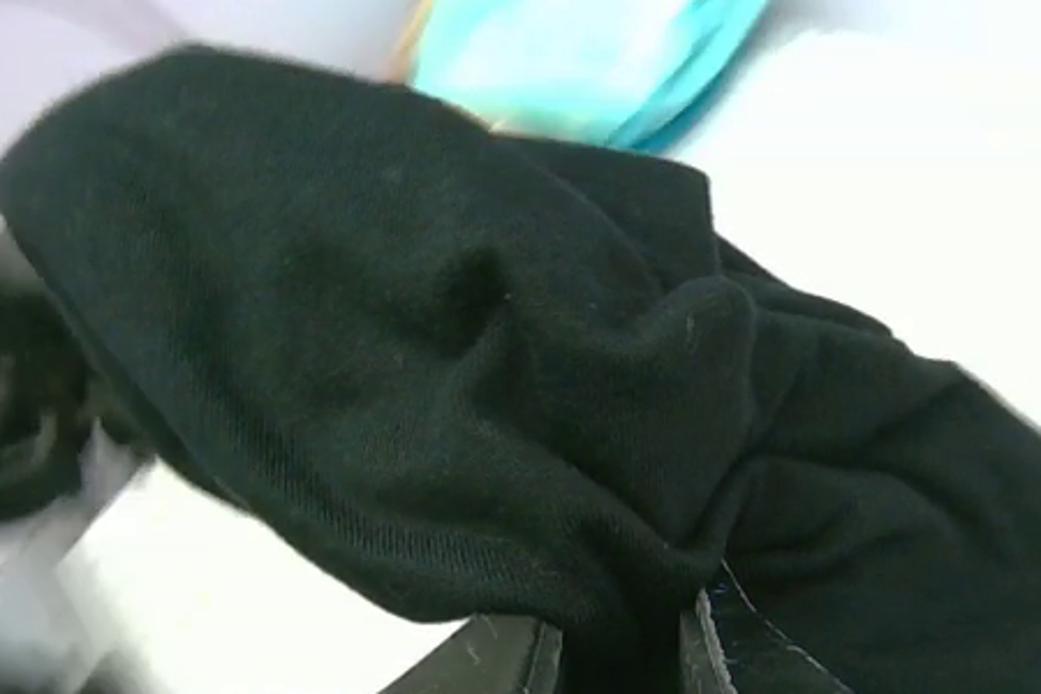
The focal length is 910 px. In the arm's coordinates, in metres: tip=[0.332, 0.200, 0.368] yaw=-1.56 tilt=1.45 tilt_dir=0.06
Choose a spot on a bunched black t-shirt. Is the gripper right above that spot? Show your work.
Bunched black t-shirt: at (459, 357)
Where the gripper would land: (627, 549)
Error right in the picture ≈ -0.005 m
Error up in the picture ≈ 0.010 m
Picture right, in the arm's axes = (cos(yaw), sin(yaw)) = (cos(-1.56), sin(-1.56)) = (0.011, -1.000)
Picture up, in the arm's axes = (-sin(yaw), cos(yaw)) = (1.000, 0.011)
Move = error right × picture right + error up × picture up = -0.005 × (0.011, -1.000) + 0.010 × (1.000, 0.011) = (0.010, 0.005) m
Target = tip + move = (0.332, 0.200) + (0.010, 0.005) = (0.342, 0.205) m
Length of the move = √(0.010² + 0.005²) = 0.011 m
Lined up (within 0.02 m)? 0.011 < 0.02, so yes
